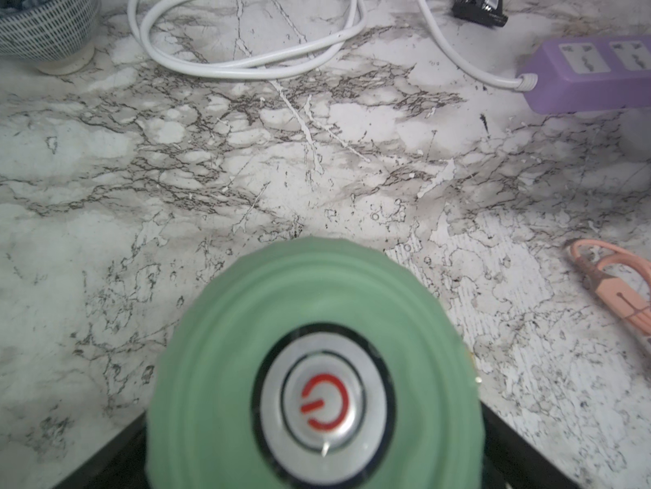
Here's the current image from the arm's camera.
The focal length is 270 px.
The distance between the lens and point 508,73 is 0.269 meters.
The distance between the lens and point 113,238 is 0.171 meters.
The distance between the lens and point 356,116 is 0.229 meters.
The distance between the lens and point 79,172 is 0.184 meters.
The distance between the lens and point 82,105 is 0.204 meters.
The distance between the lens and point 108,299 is 0.158 meters.
